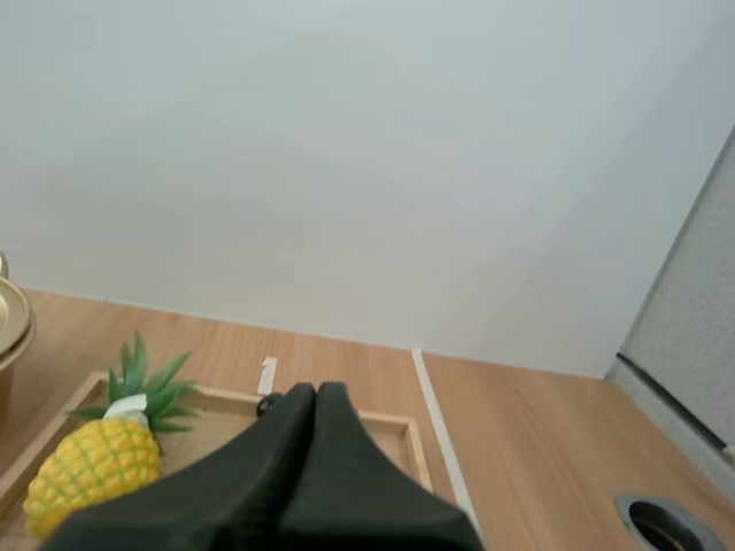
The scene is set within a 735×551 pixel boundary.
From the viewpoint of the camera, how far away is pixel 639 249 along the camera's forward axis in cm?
50.1

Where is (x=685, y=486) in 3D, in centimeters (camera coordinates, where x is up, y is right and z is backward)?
(-19.1, 29.1, -40.8)

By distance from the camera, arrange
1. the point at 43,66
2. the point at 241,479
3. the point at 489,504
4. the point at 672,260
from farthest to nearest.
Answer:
the point at 672,260
the point at 43,66
the point at 489,504
the point at 241,479

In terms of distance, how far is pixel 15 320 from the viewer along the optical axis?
294 millimetres

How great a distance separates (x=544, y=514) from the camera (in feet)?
1.113

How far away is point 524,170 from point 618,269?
0.564 feet

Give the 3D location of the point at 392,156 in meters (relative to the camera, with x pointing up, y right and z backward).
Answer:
(0.121, 0.021, -0.436)

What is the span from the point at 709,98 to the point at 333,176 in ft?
1.258

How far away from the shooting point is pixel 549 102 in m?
0.428

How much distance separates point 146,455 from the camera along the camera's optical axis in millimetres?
244

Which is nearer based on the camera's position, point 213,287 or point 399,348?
point 213,287

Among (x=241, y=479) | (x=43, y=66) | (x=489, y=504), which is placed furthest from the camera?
(x=43, y=66)

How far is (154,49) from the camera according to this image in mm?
382

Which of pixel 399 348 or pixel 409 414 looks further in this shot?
pixel 399 348

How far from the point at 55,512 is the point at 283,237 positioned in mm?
301

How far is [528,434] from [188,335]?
351 millimetres

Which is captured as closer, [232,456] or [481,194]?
[232,456]

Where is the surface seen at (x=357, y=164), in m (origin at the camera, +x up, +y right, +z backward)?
(0.113, -0.012, -0.436)

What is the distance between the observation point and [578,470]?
0.396 metres

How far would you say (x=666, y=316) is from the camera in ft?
1.650

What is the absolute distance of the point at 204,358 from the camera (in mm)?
423

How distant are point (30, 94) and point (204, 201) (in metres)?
0.169

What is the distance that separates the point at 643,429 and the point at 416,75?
44.0 cm
